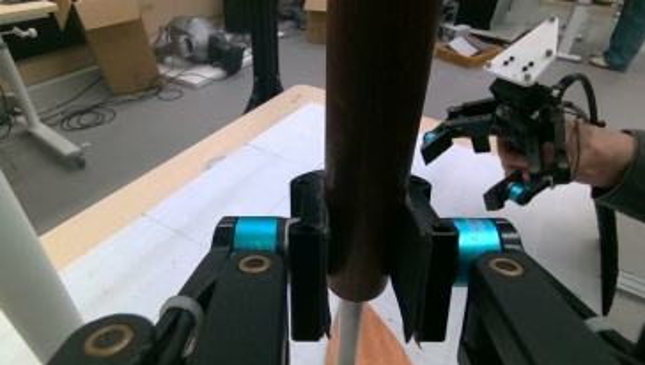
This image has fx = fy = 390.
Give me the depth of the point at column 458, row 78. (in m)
2.555

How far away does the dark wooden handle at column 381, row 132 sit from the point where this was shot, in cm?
7.9

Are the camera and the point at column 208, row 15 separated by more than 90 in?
yes

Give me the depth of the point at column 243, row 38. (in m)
3.046

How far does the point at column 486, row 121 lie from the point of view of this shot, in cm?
39.5

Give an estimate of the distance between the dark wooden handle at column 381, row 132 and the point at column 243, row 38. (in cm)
324.1

